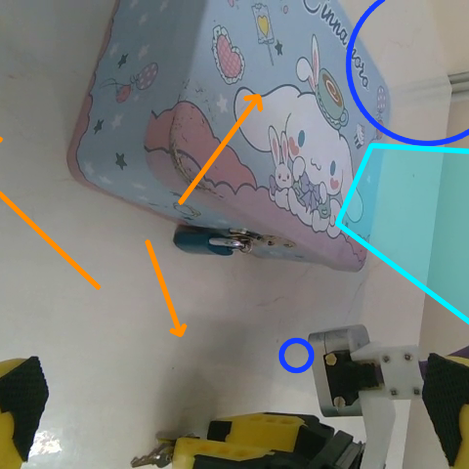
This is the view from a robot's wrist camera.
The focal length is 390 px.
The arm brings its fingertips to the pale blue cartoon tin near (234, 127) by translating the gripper 1 millimetre to the right, 46 millimetres up and 77 millimetres forward.
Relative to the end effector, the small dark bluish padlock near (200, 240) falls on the left.
